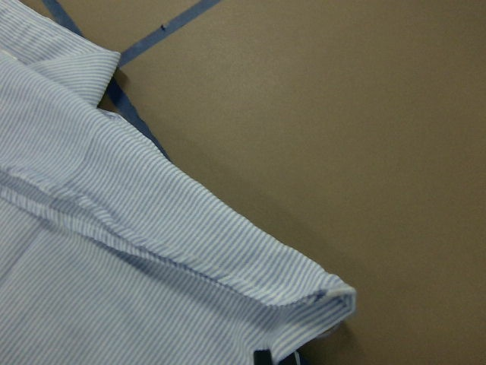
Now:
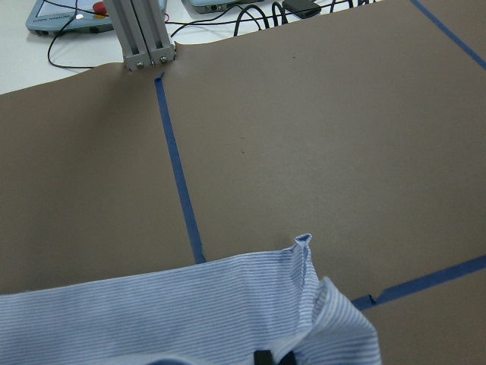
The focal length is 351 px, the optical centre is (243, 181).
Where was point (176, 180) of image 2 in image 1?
out of view
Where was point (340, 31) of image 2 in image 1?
out of view
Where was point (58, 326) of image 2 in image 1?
out of view
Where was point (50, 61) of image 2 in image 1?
out of view
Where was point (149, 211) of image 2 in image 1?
out of view
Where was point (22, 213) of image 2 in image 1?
out of view
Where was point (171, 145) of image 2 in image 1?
out of view
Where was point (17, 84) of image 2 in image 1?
out of view
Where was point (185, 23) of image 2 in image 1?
out of view
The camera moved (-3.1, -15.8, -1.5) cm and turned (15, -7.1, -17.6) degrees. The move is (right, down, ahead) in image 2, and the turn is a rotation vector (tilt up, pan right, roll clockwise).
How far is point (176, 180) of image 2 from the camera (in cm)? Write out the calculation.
Same point in image 1: out of view, so can't triangulate
Depth by eye ≈ 37.3 cm
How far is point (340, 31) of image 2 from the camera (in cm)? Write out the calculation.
Same point in image 1: out of view, so can't triangulate
Depth by eye ≈ 50.1 cm
